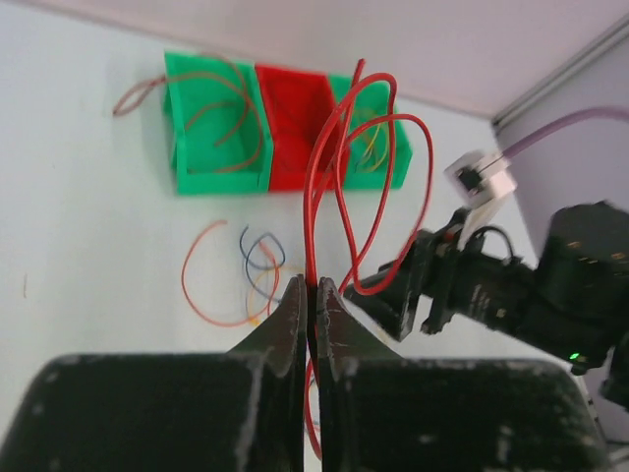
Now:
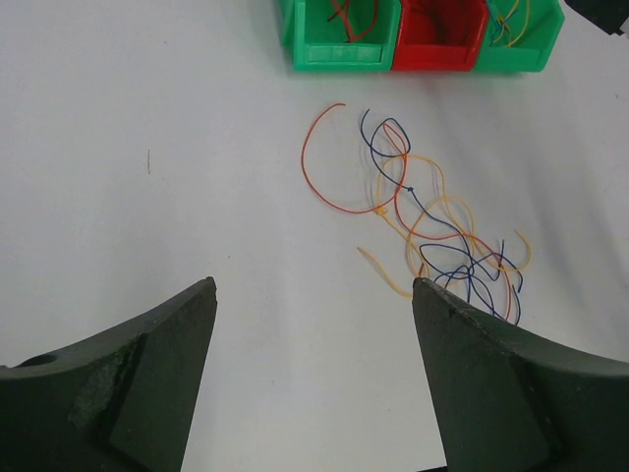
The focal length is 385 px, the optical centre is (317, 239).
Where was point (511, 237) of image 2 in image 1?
hidden
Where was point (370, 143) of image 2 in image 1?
[247, 256]
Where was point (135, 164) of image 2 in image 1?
[9, 288]
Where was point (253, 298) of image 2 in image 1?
hidden
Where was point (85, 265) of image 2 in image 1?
out of view
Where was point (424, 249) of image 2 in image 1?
hidden
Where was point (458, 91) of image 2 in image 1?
[330, 207]
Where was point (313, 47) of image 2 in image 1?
[195, 175]
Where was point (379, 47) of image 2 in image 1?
[257, 174]
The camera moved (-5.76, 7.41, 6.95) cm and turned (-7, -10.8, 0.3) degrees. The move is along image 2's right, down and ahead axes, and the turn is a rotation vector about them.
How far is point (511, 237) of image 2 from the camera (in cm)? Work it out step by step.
Match in image 1: hidden, so can't triangulate
Estimated depth ≈ 47.0 cm
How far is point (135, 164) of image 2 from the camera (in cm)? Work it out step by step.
Match in image 1: (9, 288)
Lens distortion: small
Corrected for the turn = (9, 288) rotated by (7, 10.8, -0.3) degrees = (115, 239)
Parallax in y = 239 − 164 = 75 px
Pixels from centre = 239 − 239 = 0 px
Depth = (focal length × move down − pixels from centre × move ahead) ÷ parallax = (385 × 7.41 − 0 × 6.95) ÷ 75 = (2852.85 − 0) ÷ 75 = 2852.85 ÷ 75 = 38.0 cm
